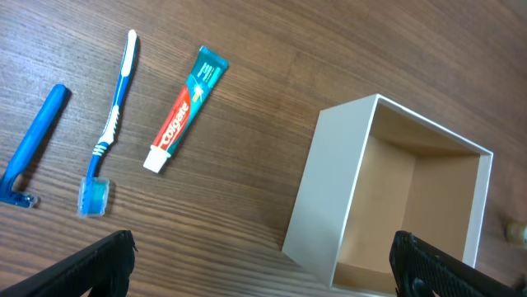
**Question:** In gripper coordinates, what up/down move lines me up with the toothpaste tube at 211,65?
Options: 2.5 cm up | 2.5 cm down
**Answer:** 2.5 cm up

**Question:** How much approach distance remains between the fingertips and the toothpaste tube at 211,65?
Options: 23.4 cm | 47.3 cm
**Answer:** 23.4 cm

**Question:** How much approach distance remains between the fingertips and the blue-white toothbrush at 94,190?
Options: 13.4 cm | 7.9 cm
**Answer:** 13.4 cm

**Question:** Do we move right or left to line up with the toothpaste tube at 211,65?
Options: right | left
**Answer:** left

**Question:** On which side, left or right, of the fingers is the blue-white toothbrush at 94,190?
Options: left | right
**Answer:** left

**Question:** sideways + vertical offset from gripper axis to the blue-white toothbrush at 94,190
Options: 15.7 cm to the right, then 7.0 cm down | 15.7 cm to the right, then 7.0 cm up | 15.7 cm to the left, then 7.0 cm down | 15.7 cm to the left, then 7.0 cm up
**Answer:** 15.7 cm to the left, then 7.0 cm down

